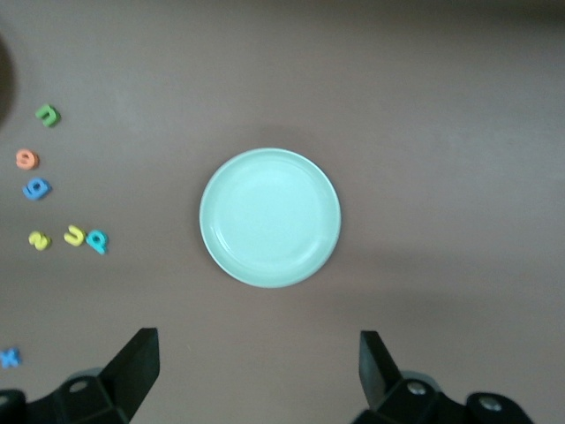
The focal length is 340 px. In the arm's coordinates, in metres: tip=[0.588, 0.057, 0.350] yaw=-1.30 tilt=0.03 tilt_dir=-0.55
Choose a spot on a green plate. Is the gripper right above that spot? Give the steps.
Green plate: at (269, 217)
Going straight down, the gripper lands at: (269, 231)
Gap right in the picture ~ 0.001 m
Gap up in the picture ~ 0.022 m
Picture right, in the arm's axes = (cos(yaw), sin(yaw)) = (cos(-1.30), sin(-1.30)) = (0.267, -0.964)
Picture up, in the arm's axes = (-sin(yaw), cos(yaw)) = (0.964, 0.267)
Move = gap right * picture right + gap up * picture up = 0.001 * (0.267, -0.964) + 0.022 * (0.964, 0.267) = (0.021, 0.005) m
Target = tip + move = (0.588, 0.057) + (0.021, 0.005) = (0.609, 0.062) m
Distance to move = sqrt(0.021**2 + 0.005**2) = 0.022 m
Lined up (within 0.02 m)? 0.022 >= 0.02, so no
